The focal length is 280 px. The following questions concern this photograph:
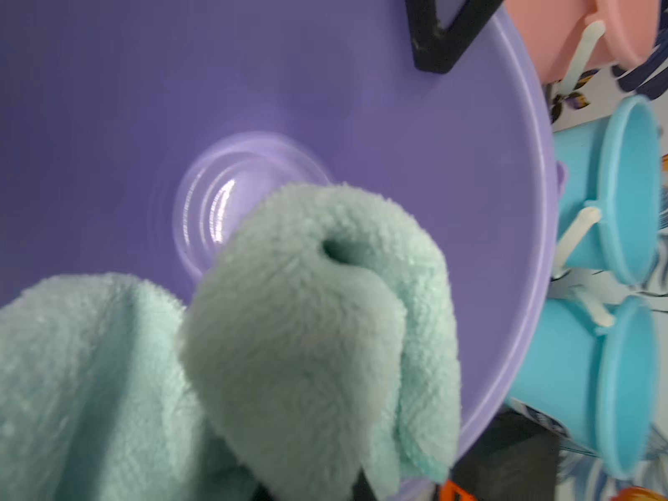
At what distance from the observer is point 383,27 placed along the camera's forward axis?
0.136 metres

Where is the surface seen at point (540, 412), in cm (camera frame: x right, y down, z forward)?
(28.6, 21.1, 41.4)

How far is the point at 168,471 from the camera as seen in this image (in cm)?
7.2

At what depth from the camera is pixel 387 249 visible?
0.070 m

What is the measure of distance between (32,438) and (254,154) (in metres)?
0.187

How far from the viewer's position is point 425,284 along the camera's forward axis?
73 millimetres

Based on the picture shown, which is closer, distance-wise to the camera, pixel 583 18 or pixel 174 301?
pixel 174 301

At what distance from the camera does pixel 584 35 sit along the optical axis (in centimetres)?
33.4

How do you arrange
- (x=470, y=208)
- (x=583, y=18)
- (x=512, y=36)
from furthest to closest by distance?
1. (x=583, y=18)
2. (x=470, y=208)
3. (x=512, y=36)

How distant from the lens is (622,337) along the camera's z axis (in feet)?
1.211

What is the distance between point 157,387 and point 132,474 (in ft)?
0.062

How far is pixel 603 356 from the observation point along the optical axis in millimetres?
362

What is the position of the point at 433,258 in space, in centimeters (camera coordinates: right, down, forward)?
(2.5, 0.2, 7.3)

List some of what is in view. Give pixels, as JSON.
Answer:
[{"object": "cloth", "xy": [295, 347]}]

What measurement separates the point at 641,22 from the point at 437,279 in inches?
17.35

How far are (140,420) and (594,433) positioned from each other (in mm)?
482

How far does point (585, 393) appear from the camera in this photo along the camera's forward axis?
1.185 ft

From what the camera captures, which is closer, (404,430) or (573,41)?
(404,430)
